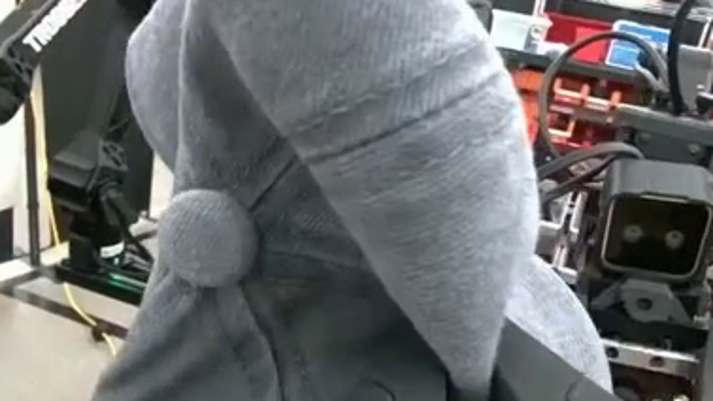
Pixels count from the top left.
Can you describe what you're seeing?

A grey fabric item that looks like a hat with a round bobble fills the middle of the view, with black robotic equipment, cables and some red and blue items behind it.

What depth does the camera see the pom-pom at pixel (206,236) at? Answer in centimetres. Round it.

about 10 cm

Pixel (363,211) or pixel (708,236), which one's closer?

pixel (363,211)

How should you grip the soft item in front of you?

Gently pinch a fold of the fabric.

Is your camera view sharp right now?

Not entirely; the image is somewhat soft and low in detail, though it is bright enough to make things out.

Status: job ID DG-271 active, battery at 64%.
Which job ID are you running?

DG-271

